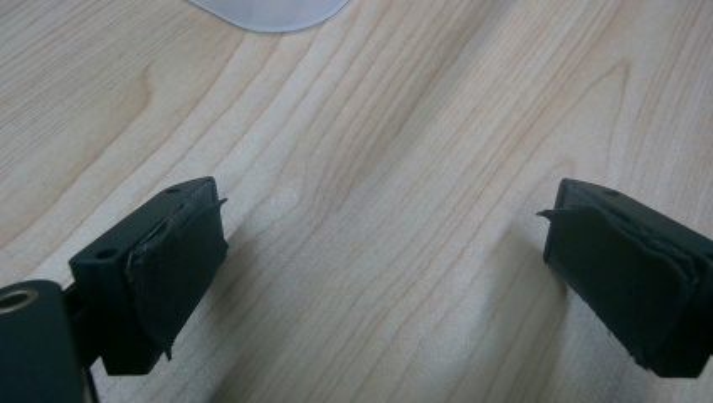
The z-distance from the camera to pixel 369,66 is 4.9 inches.
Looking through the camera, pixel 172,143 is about 4.4 inches away.
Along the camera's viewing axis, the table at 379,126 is 4.5 inches out.
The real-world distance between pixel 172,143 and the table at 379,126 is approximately 2.5 inches.
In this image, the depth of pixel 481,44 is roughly 5.1 inches.
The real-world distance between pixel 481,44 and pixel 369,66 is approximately 1.6 inches.
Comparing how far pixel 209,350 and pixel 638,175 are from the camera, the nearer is pixel 209,350.
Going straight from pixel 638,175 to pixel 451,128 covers 2.2 inches.
